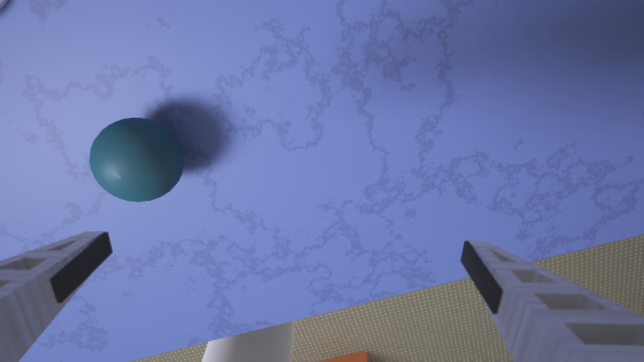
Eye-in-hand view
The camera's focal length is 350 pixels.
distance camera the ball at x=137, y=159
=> Looks like 0.159 m.
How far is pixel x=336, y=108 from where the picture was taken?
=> Close to 0.191 m.
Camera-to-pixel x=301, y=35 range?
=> Pixel x=301, y=35 sits about 0.176 m away.
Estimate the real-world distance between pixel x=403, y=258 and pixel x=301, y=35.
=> Looks like 0.152 m.
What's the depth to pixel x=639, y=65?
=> Close to 0.185 m.
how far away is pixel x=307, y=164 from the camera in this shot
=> Around 0.204 m.
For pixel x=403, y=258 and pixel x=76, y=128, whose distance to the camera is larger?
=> Pixel x=403, y=258.
